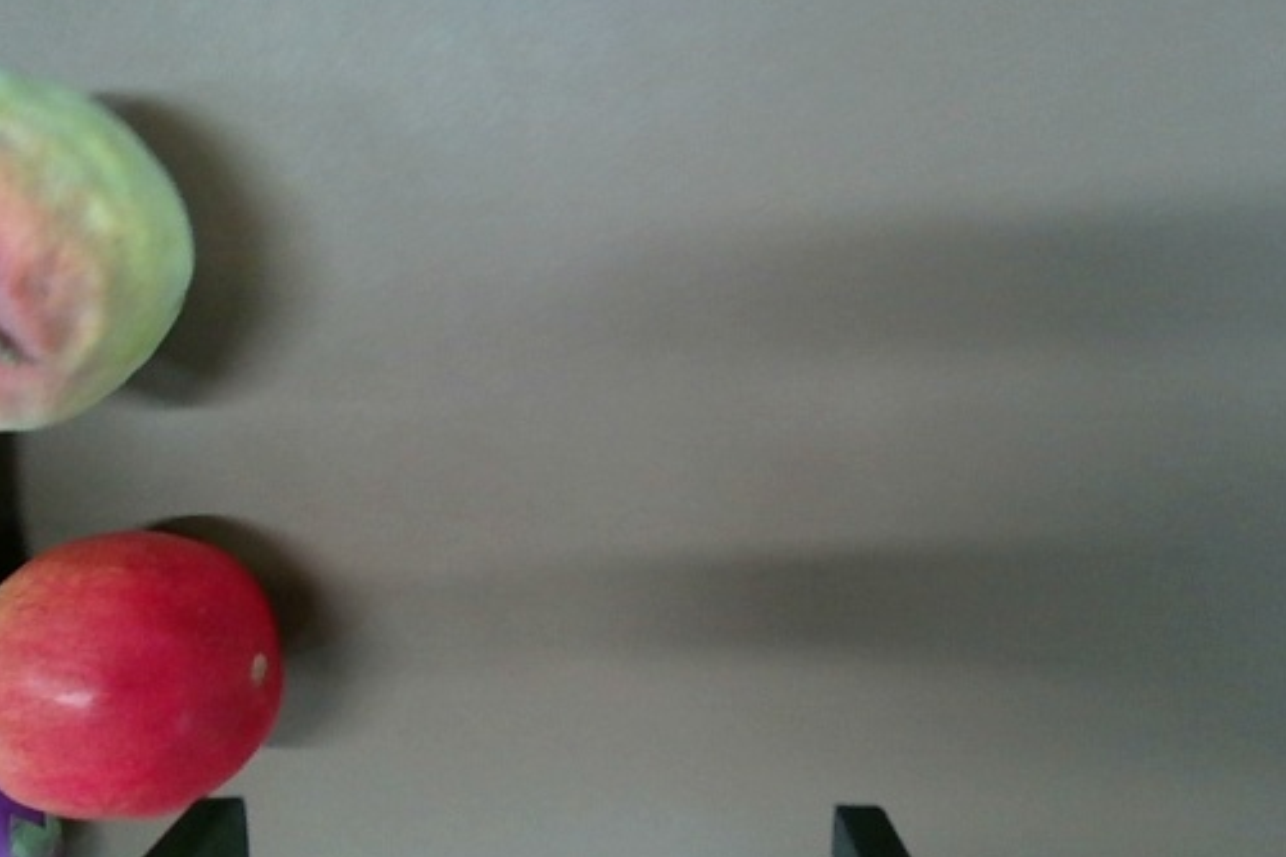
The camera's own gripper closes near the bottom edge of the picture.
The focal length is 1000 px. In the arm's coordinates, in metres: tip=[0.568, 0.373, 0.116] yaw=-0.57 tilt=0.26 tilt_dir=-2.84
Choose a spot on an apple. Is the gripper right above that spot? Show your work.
Apple: pixel (124, 673)
Going straight down, the gripper lands at: (642, 553)
Offset right in the picture ≈ -0.119 m
Offset up in the picture ≈ -0.013 m
Picture right, in the arm's axes = (cos(yaw), sin(yaw)) = (cos(-0.57), sin(-0.57)) = (0.842, -0.540)
Picture up, in the arm's axes = (-sin(yaw), cos(yaw)) = (0.540, 0.842)
Move = offset right × picture right + offset up × picture up = -0.119 × (0.842, -0.540) + (-0.013) × (0.540, 0.842) = (-0.107, 0.053) m
Target = tip + move = (0.568, 0.373) + (-0.107, 0.053) = (0.461, 0.426) m
Length of the move = √((-0.107)² + 0.053²) = 0.119 m
Lined up (within 0.02 m)? 0.119 ≥ 0.02, so no
